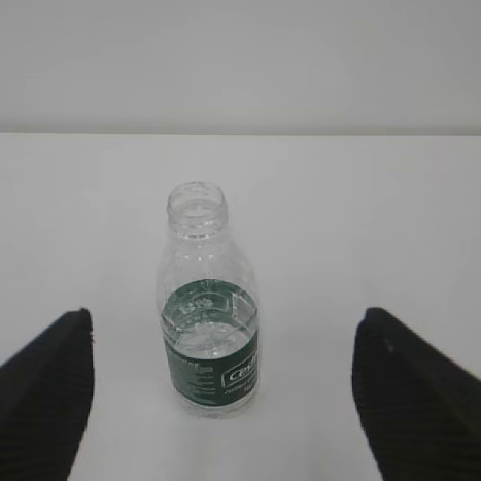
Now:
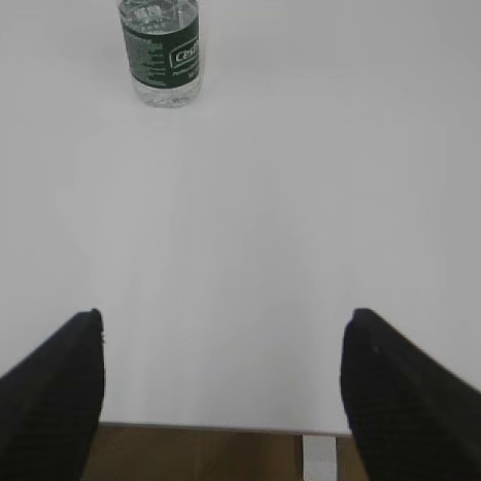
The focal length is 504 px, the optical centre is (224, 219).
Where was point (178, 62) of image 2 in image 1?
[232, 381]
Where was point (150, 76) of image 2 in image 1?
[197, 394]
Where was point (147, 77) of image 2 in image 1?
[193, 394]
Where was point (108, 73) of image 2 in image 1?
[146, 367]
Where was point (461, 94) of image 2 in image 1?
out of view
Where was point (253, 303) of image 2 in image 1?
out of view
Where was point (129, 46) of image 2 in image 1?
[172, 362]
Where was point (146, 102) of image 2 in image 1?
[190, 413]
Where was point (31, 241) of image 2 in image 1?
out of view
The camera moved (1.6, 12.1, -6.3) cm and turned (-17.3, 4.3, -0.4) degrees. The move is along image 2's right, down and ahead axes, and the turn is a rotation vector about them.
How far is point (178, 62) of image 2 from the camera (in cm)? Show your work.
Match in image 1: (232, 381)
Lens distortion: small
With the camera's turn undone = (232, 381) rotated by (17.3, -4.3, 0.4) degrees = (194, 224)
Shift in y = 224 − 62 = 162 px
Pixels from centre = 224 − 219 = 5 px
Depth = (focal length × move down − pixels from centre × move ahead) / shift = (504 × 12.1 − 5 × (-6.3)) / 162 = (6098.4 − (-31.5)) / 162 = 6129.9 / 162 = 37.8 cm
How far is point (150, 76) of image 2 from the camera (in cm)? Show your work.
Match in image 1: (197, 394)
Lens distortion: small
With the camera's turn undone = (197, 394) rotated by (17.3, -4.3, 0.4) degrees = (160, 235)
Shift in y = 235 − 76 = 159 px
Pixels from centre = 235 − 219 = 16 px
Depth = (focal length × move down − pixels from centre × move ahead) / shift = (504 × 12.1 − 16 × (-6.3)) / 159 = (6098.4 − (-100.8)) / 159 = 6199.2 / 159 = 39.0 cm
